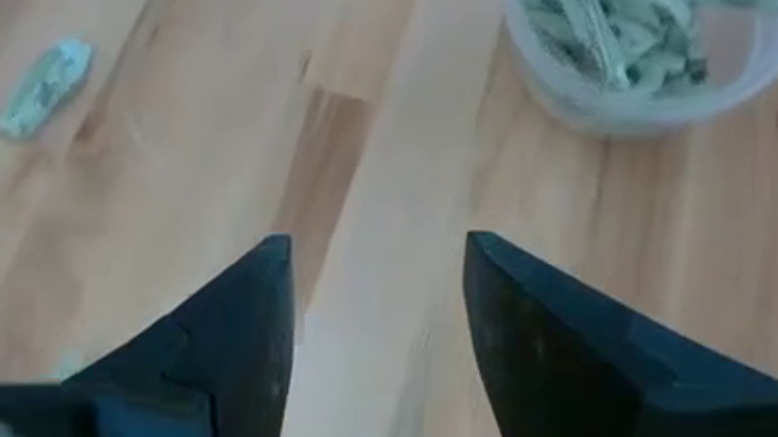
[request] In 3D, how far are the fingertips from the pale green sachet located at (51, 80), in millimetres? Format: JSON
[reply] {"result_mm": 249}
